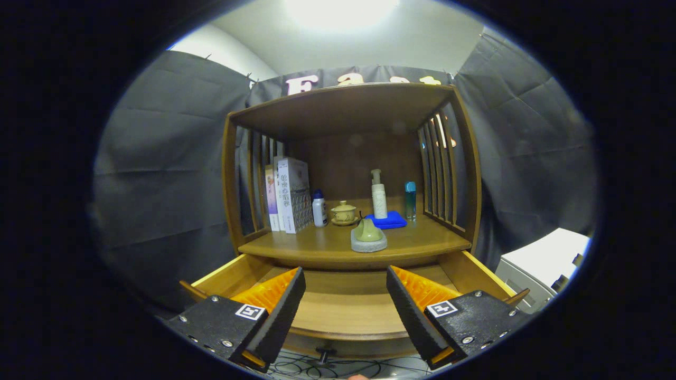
Need depth of the lidded teacup at (344, 213) from the camera. Use cm.

53 cm

I need to know: is the blue cloth at (388, 219) nearer the camera than the countertop at (317, 246) is? True or false?

false

Please tell me the depth of the small white bottle at (318, 209) as seen from the camera. Use cm.

54 cm

Roughly how far is the countertop at (317, 246) from the lidded teacup at (344, 213) in the actual scene in cm?

18 cm

At what distance from the camera does the teal bottle at (411, 201) appear in cm?

52 cm

Estimate the real-world distance between the white pump bottle at (378, 196) and the wooden top shelf at (344, 107). Use cm.

33 cm

